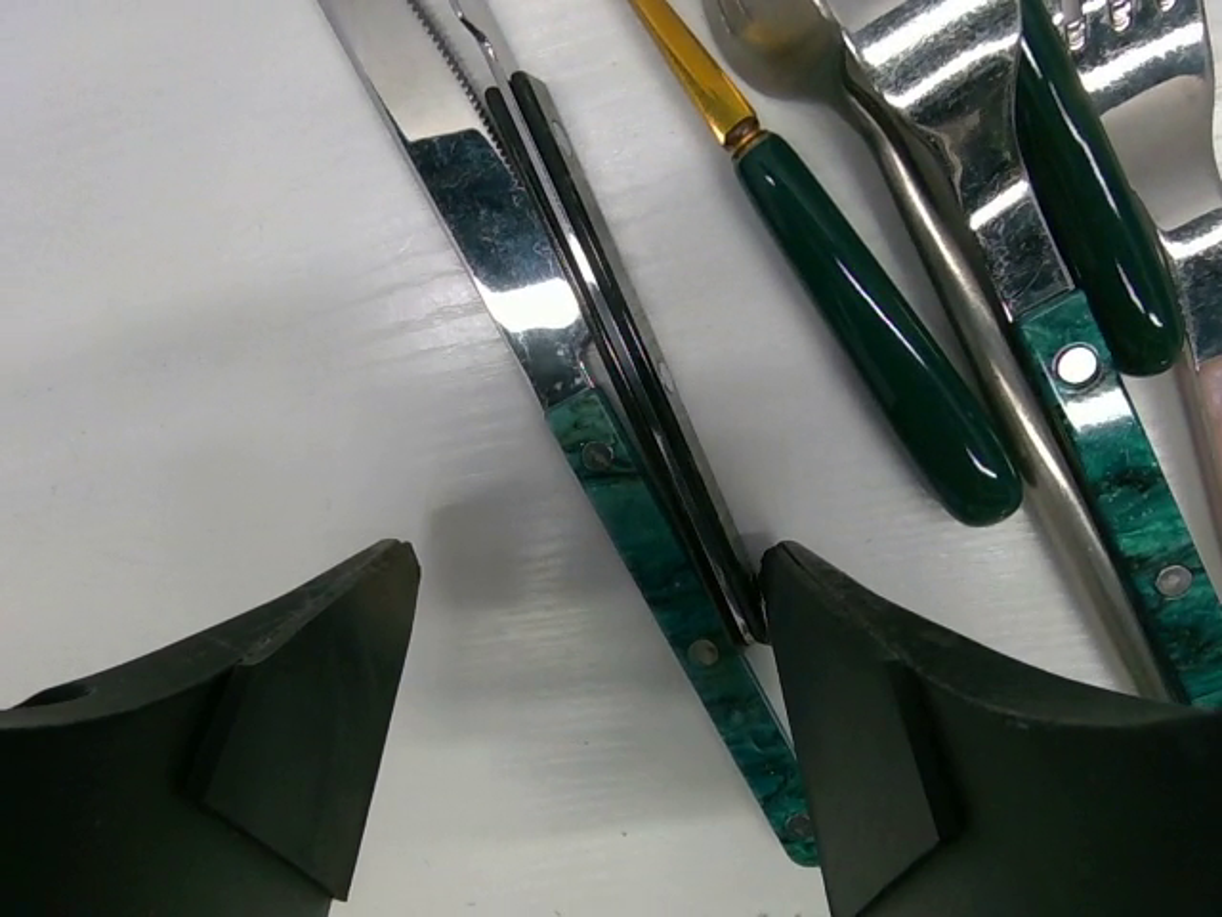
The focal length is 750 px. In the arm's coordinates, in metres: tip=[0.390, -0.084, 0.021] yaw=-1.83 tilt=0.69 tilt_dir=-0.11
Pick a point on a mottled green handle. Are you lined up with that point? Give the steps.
Mottled green handle: pixel (1121, 482)
Spot straight below the gripper: (591, 541)
Offset right in the image ~ 0.096 m
Offset up in the image ~ 0.017 m
Image right, in the arm's axes = (cos(yaw), sin(yaw)) = (cos(-1.83), sin(-1.83)) = (-0.256, -0.967)
Image up, in the arm's axes = (-sin(yaw), cos(yaw)) = (0.967, -0.256)
Move = offset right * image right + offset up * image up = 0.096 * (-0.256, -0.967) + 0.017 * (0.967, -0.256) = (-0.008, -0.097) m
New position = tip + move = (0.390, -0.084) + (-0.008, -0.097) = (0.382, -0.181) m
Length of the move = sqrt((-0.008)**2 + (-0.097)**2) = 0.097 m
Lined up (within 0.02 m)? 0.097 >= 0.02, so no
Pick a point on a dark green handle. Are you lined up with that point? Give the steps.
Dark green handle: pixel (936, 415)
Spot straight below the gripper: (591, 541)
Offset right in the image ~ 0.064 m
Offset up in the image ~ 0.028 m
Image right, in the arm's axes = (cos(yaw), sin(yaw)) = (cos(-1.83), sin(-1.83)) = (-0.256, -0.967)
Image up, in the arm's axes = (-sin(yaw), cos(yaw)) = (0.967, -0.256)
Move = offset right * image right + offset up * image up = 0.064 * (-0.256, -0.967) + 0.028 * (0.967, -0.256) = (0.011, -0.069) m
New position = tip + move = (0.390, -0.084) + (0.011, -0.069) = (0.401, -0.153) m
Length of the move = sqrt(0.011**2 + (-0.069)**2) = 0.070 m
Lined up (within 0.02 m)? 0.070 >= 0.02, so no
